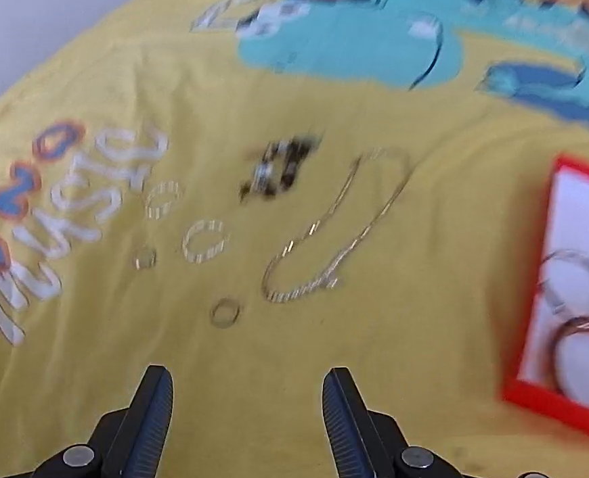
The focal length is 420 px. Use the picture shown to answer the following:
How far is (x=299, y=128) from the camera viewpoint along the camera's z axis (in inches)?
16.14

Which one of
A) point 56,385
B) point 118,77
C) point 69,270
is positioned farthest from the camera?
point 118,77

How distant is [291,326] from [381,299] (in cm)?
6.4

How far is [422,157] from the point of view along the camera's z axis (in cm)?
36.1

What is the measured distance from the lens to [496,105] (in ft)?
1.305

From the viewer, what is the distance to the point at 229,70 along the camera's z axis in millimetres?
519

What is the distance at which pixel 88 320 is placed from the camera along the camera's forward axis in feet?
0.971

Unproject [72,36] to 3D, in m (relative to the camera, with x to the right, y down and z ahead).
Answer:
(-0.949, -0.932, 1.510)

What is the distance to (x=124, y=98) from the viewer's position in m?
0.515

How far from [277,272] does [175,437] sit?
5.44 inches

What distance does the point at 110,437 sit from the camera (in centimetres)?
7.7

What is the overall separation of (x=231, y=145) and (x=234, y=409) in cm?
26.8

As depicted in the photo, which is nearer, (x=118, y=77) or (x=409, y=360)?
(x=409, y=360)

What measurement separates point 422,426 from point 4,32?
5.881 feet

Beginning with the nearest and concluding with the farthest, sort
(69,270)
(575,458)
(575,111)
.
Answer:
(575,458), (69,270), (575,111)

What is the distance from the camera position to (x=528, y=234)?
293mm

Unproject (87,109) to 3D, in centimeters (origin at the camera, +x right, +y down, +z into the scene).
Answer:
(-29.0, -19.2, 52.5)

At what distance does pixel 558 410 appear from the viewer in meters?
0.195

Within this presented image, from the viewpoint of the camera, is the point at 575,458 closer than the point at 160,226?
Yes

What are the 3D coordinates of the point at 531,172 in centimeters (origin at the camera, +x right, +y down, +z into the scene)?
(21.4, -6.3, 33.1)

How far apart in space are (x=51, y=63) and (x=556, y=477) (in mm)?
1065

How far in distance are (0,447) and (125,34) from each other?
792 millimetres

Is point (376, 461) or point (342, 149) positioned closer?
point (376, 461)
